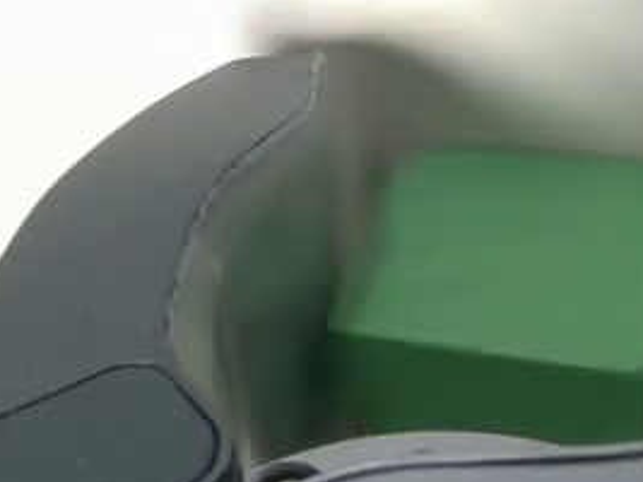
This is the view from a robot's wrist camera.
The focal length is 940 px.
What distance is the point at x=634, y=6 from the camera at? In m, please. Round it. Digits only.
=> 0.12
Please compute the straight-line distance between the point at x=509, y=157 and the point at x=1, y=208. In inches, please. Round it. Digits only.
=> 4
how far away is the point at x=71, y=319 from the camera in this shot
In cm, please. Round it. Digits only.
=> 8
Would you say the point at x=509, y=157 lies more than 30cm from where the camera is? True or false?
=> False.
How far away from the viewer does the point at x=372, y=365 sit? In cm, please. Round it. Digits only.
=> 12
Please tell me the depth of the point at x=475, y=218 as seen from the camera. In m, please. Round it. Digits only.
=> 0.12
